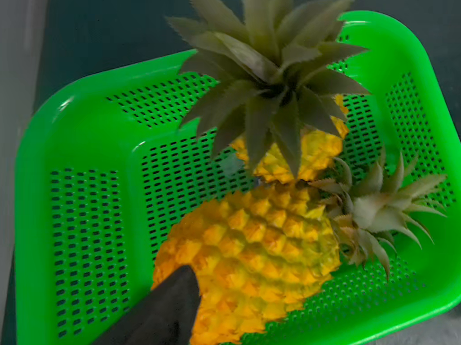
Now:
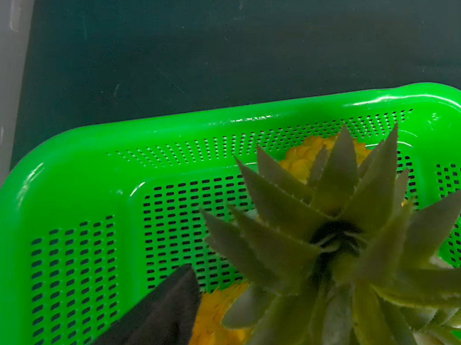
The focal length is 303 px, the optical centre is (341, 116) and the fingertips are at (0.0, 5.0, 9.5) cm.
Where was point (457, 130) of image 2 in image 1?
[387, 49]
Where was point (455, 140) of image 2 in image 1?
[389, 60]
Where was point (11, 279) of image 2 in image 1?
[37, 194]
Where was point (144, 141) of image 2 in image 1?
[137, 83]
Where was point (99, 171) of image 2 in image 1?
[102, 117]
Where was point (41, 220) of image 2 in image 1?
[59, 157]
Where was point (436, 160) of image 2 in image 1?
[384, 89]
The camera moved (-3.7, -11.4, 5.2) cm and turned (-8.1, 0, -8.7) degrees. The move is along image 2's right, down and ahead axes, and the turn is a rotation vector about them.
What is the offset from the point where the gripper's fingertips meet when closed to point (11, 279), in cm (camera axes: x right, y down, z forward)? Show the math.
In image 1: (37, 194)
Lens distortion: small
Corrected for the turn = (37, 194) rotated by (8.1, 0, 8.7) degrees = (37, 104)
Parallax in y = 104 - 279 = -175 px
Pixels from centre = 104 - 116 = -12 px
Depth = (focal length * move down - pixels from centre * move ahead) / parallax = (303 * (-11.4) - (-12) * 5.2) / (-175) = (-3454.2 - (-62.4)) / (-175) = -3391.8 / (-175) = 19.4 cm
Right of the camera ~ -21.2 cm
Down from the camera ~ 9.9 cm
From the fingertips = (right, down, depth) - fingertips = (-21.2, 9.9, 19.4) - (0.0, 5.0, 9.5) = (-21.2, 4.9, 9.9) cm
Is that point where the fingertips would close? no
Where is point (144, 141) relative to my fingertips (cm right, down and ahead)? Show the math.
In image 1: (137, 83)
Lens distortion: small
Corrected for the turn = (137, 83) rotated by (8.1, 0, 8.7) degrees = (141, 7)
Parallax in y = 7 - 141 = -134 px
Pixels from centre = 7 - 116 = -109 px
Depth = (focal length * move down - pixels from centre * move ahead) / parallax = (303 * (-11.4) - (-109) * 5.2) / (-134) = (-3454.2 - (-566.8)) / (-134) = -2887.4 / (-134) = 21.5 cm
Right of the camera = (x - centre x) * depth / focal length = (144 - 341) * 21.5 / 303 = -14.0 cm
Down from the camera = (y - centre y) * depth / focal length = (141 - 116) * 21.5 / 303 = 1.8 cm
From the fingertips = (right, down, depth) - fingertips = (-14.0, 1.8, 21.5) - (0.0, 5.0, 9.5) = (-14.0, -3.2, 12.0) cm
Is that point where the fingertips would close? no
